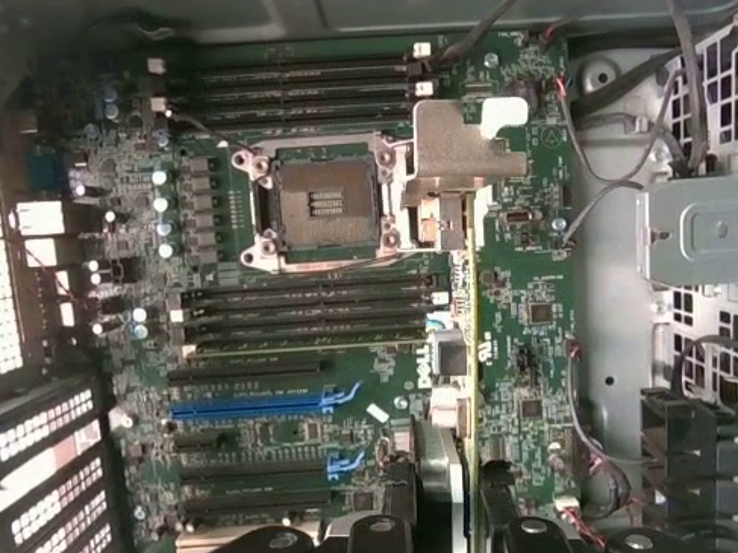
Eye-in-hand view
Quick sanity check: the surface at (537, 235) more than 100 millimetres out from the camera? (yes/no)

Yes.

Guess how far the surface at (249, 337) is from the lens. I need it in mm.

About 353 millimetres.

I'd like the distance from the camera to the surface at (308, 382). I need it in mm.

About 357 millimetres.

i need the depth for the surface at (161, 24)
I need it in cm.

About 32.3 centimetres.

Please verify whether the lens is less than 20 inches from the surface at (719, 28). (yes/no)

Yes.

